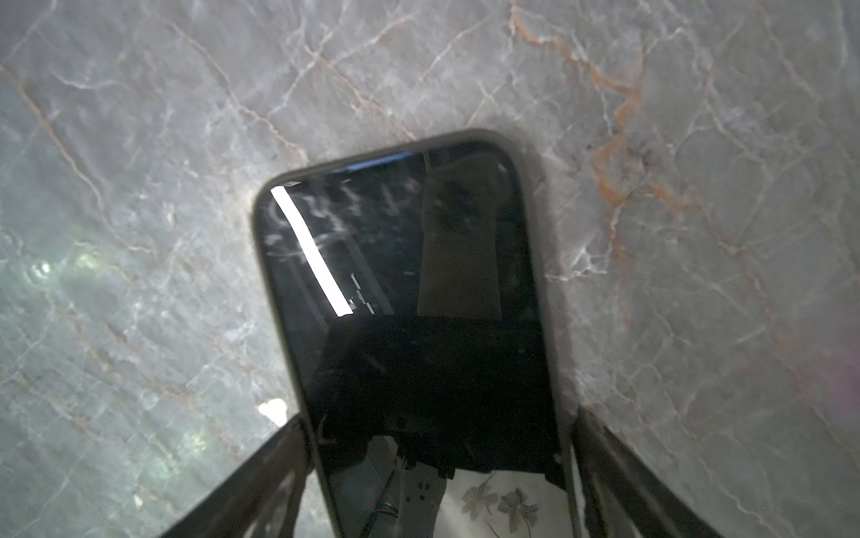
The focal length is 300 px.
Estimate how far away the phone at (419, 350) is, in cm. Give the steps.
Real size ≈ 7.8 cm
Opposite edges: (291, 373), (541, 329)
Size in pixels = √((541 − 291)² + (373 − 329)²) = 254 px
Distance from the camera = focal length × real size ÷ size in pixels = 300 × 7.8 ÷ 254 = 9.2 cm
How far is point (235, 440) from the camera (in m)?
0.100
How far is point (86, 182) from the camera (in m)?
0.090
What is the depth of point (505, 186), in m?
0.086
